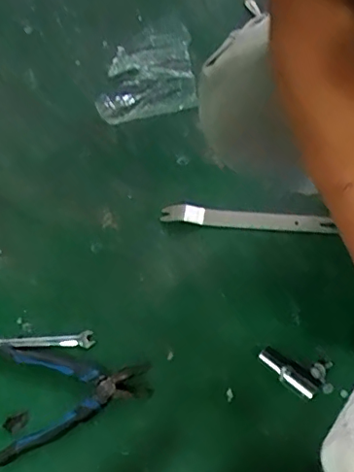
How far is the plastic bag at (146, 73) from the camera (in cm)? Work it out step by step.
Edge pixels: (147, 26), (146, 118)
True size ~ 13.6 cm
Size in pixels = sqrt((147 - 146)**2 + (118 - 26)**2) = 92 px
Focal length ~ 550 px
Depth = focal length * true size / size in pixels = 550 * 13.6 / 92 = 81.3 cm
